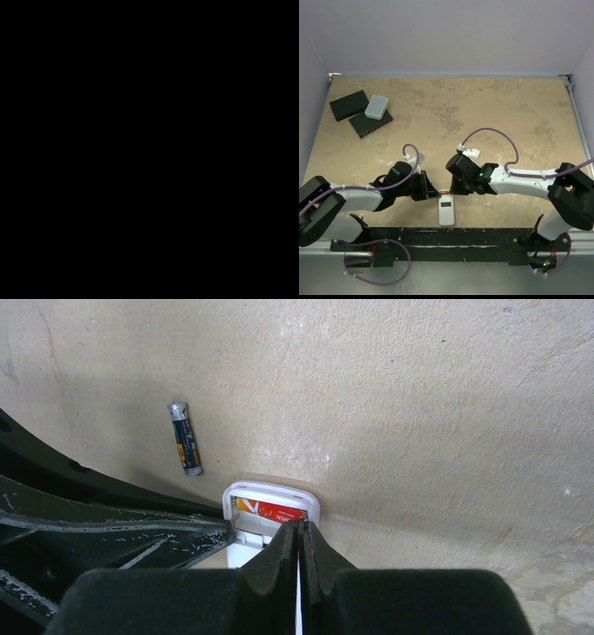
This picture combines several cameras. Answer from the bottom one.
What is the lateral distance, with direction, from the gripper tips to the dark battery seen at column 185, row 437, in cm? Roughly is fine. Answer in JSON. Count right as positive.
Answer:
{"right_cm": -6}
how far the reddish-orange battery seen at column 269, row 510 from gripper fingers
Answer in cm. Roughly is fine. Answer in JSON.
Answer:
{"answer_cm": 2}
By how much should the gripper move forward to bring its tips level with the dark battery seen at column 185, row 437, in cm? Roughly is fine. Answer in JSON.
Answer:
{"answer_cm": 5}
